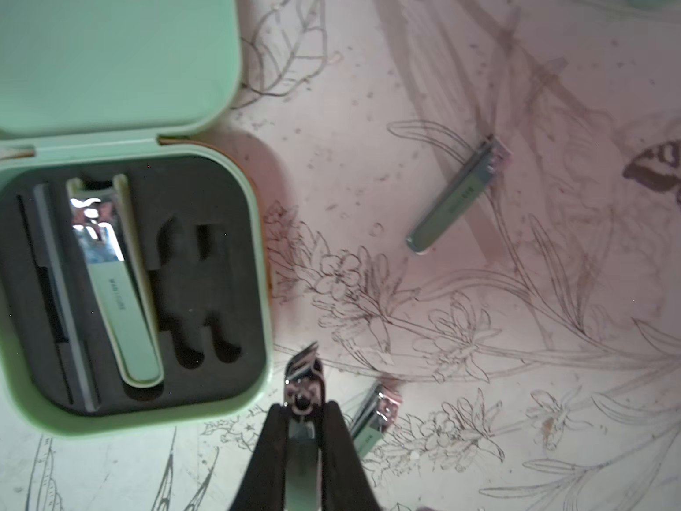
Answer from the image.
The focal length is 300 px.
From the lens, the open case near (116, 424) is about 4.7 in away.
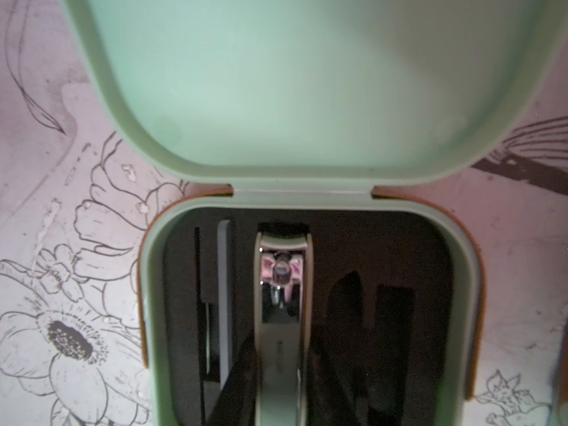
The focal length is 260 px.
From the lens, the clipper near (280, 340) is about 3.3 in away.
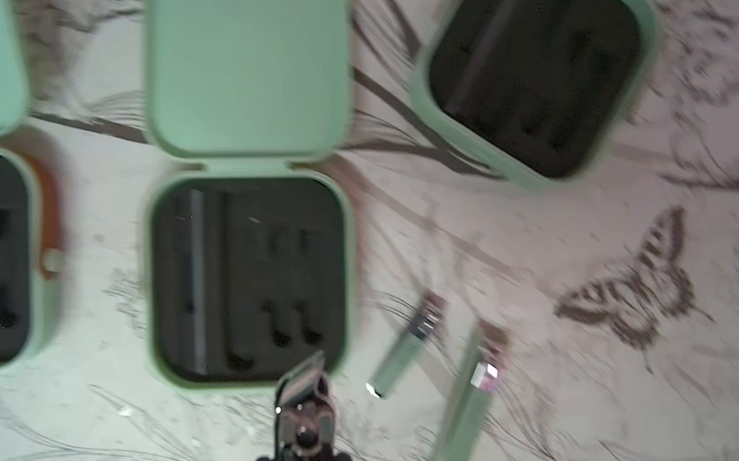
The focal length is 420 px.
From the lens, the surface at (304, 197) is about 8.4 in away.
